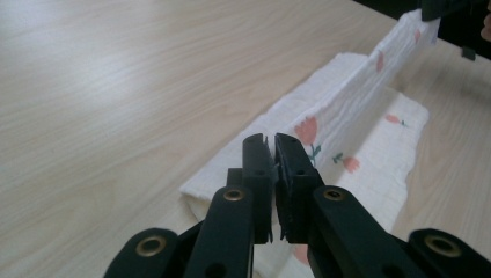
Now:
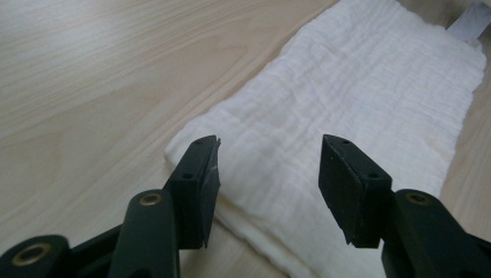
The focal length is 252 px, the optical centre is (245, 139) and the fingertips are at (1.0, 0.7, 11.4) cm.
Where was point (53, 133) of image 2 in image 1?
[110, 180]
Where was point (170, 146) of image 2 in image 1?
[190, 188]
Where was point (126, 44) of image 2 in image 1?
[160, 114]
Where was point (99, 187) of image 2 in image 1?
[139, 218]
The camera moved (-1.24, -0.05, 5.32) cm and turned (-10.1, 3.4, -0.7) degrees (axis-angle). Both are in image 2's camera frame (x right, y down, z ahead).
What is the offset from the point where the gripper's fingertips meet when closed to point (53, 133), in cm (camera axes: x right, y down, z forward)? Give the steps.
Match in image 1: (110, 180)
Lens distortion: small
Without the rotation = (110, 180) rotated by (10.1, -3.4, 0.7) degrees = (92, 134)
Parallax in x = 92 - 53 = 39 px
Pixels from centre = 92 - 245 = -153 px
Depth = (focal length * move right - pixels from centre * move ahead) / parallax = (252 * (-1.24) - (-153) * 5.32) / 39 = (-312.48 - (-813.96)) / 39 = 501.48 / 39 = 12.9 cm
Right of the camera = (x - centre x) * depth / focal length = (53 - 245) * 12.9 / 252 = -9.8 cm
Down from the camera = (y - centre y) * depth / focal length = (133 - 139) * 12.9 / 252 = -0.3 cm
From the fingertips = (right, down, depth) - fingertips = (-9.8, -0.3, 12.9) - (1.0, 0.7, 11.4) = (-10.8, -1.0, 1.5) cm
Is that point where the fingertips would close? no
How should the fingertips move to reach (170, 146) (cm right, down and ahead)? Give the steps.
Match in image 1: (190, 188)
Lens distortion: small
Without the rotation = (190, 188) rotated by (10.1, -3.4, 0.7) degrees = (175, 143)
Parallax in x = 175 - 170 = 5 px, too small to triangulate
Depth: about 13.7 cm
Right of the camera = (x - centre x) * depth / focal length = (170 - 245) * 13.7 / 252 = -4.1 cm
Down from the camera = (y - centre y) * depth / focal length = (146 - 139) * 13.7 / 252 = 0.4 cm
From the fingertips = (right, down, depth) - fingertips = (-4.1, 0.4, 13.7) - (1.0, 0.7, 11.4) = (-5.1, -0.3, 2.3) cm
Is that point where the fingertips would close? no
